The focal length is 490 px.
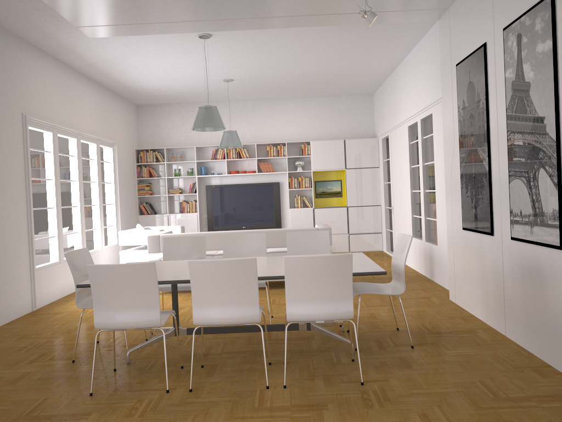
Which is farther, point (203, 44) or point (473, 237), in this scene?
point (203, 44)

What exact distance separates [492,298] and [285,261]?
2379mm

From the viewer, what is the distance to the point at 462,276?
5.36 metres

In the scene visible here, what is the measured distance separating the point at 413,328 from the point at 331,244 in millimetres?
2329

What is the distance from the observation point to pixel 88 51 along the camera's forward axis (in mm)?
6951

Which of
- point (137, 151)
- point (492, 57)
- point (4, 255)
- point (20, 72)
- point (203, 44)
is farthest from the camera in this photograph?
point (137, 151)

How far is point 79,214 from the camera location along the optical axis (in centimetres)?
778

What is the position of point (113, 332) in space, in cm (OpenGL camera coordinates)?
(-132, -104, -384)

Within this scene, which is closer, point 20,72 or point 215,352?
point 215,352

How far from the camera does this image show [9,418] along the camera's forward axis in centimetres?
310

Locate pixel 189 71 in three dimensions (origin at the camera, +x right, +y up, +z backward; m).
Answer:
(-1.55, 2.20, -8.26)

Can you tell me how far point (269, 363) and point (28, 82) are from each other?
496 centimetres

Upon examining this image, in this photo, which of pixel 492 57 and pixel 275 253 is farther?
pixel 275 253

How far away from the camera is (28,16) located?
5555 millimetres

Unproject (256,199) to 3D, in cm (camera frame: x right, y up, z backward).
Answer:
(-56, 2, -1090)

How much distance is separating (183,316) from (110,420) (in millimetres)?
2571

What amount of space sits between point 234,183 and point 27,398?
25.6 feet

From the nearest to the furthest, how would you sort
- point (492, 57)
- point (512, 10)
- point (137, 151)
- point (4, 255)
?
1. point (512, 10)
2. point (492, 57)
3. point (4, 255)
4. point (137, 151)

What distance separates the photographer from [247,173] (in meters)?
10.7

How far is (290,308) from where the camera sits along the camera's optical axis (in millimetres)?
3415

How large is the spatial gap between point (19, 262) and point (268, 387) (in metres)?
4.07

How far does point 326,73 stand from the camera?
8.85 meters

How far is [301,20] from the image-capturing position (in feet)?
18.2
